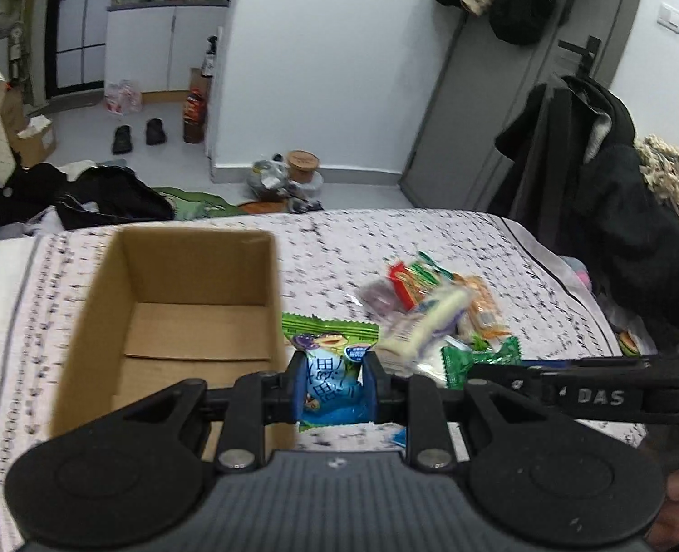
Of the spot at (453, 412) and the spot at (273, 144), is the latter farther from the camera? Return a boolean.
True

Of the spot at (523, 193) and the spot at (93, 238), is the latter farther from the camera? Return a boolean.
False

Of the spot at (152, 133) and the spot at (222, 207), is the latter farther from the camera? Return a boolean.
False

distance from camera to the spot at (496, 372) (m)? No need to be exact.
0.15 m

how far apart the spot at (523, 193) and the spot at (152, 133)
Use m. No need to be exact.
1.68 m

